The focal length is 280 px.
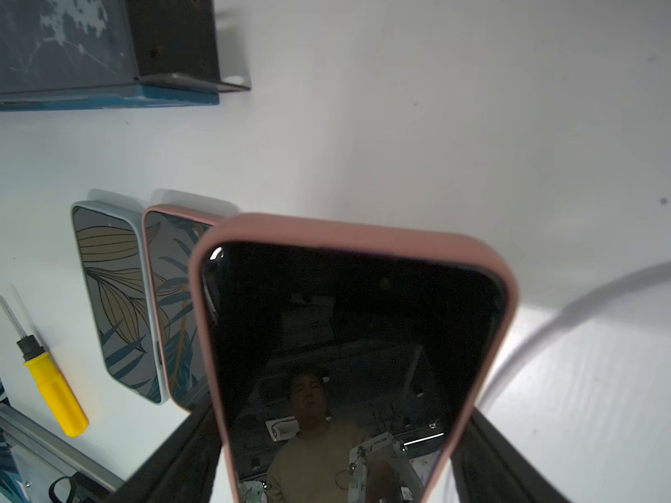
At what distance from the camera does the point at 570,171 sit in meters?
0.100

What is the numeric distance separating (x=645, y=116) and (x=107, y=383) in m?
0.405

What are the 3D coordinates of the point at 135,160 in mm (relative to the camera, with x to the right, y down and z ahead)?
(-128, -54, 179)

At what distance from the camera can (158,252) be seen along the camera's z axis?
0.180 metres

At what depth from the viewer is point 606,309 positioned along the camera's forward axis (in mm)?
107

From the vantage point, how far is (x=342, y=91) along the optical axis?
0.120 meters

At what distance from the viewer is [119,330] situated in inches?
8.82

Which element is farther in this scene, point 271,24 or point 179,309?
point 179,309

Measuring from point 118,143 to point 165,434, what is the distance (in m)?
0.237

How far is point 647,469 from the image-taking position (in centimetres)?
11.6

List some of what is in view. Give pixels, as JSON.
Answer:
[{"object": "white cable", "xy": [635, 283]}]

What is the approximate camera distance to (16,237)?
0.867 ft

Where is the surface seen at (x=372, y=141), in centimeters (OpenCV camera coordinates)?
(1.6, -4.4, 12.2)

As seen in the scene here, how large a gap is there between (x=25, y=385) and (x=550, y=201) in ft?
1.863

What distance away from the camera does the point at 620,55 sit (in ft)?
0.286

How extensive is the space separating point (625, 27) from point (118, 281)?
28.7 centimetres

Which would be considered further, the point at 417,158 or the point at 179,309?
the point at 179,309
